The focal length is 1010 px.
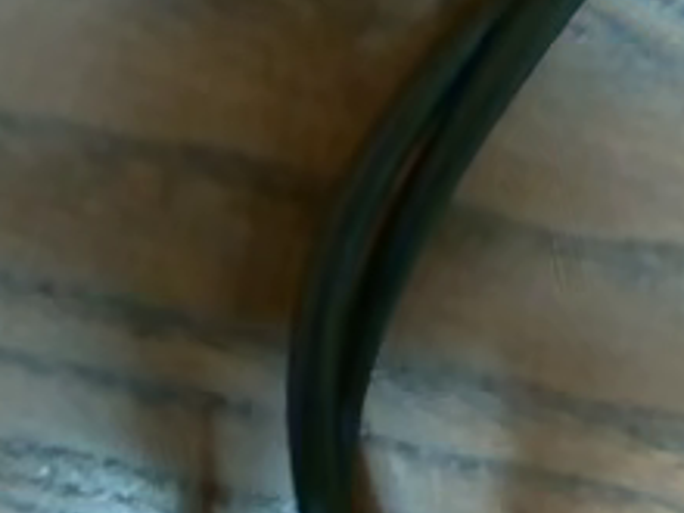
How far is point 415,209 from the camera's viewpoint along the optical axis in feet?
0.286

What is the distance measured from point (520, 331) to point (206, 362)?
0.029 m

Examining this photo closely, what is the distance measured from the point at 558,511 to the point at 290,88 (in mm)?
50

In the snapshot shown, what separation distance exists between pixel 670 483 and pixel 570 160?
0.035m

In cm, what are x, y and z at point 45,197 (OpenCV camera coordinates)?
(-2.6, -0.5, 8.9)

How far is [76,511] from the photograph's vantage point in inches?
3.96

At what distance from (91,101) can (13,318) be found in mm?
22

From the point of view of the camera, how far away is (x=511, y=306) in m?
0.093

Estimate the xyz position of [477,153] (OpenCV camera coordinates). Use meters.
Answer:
(0.012, -0.009, 0.086)

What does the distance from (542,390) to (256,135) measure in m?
0.036

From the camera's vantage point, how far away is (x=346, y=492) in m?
0.097

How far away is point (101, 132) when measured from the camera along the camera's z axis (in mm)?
87

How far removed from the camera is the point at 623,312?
0.307 feet

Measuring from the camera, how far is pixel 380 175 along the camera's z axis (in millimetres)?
86

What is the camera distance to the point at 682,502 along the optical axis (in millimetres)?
101

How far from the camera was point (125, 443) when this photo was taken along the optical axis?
98mm

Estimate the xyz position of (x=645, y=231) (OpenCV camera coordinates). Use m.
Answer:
(0.027, -0.002, 0.091)
